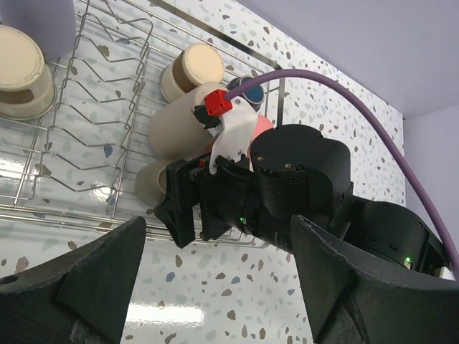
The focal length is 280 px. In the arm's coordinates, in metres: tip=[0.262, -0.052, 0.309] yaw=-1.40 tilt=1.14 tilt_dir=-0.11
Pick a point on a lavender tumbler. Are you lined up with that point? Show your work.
Lavender tumbler: pixel (46, 21)
Spot straight below the gripper: (114, 228)
Error right in the image ~ -0.108 m
Error up in the image ~ 0.217 m
Image right, in the arm's axes = (cos(yaw), sin(yaw)) = (cos(-1.40), sin(-1.40)) = (0.170, -0.985)
Image up, in the arm's axes = (-sin(yaw), cos(yaw)) = (0.985, 0.170)
Move = error right * image right + error up * image up = -0.108 * (0.170, -0.985) + 0.217 * (0.985, 0.170) = (0.195, 0.143) m
New position = tip + move = (0.262, -0.052) + (0.195, 0.143) = (0.457, 0.091) m
Distance to move = sqrt(0.195**2 + 0.143**2) = 0.242 m
Lined up (within 0.02 m)? 0.242 >= 0.02, so no
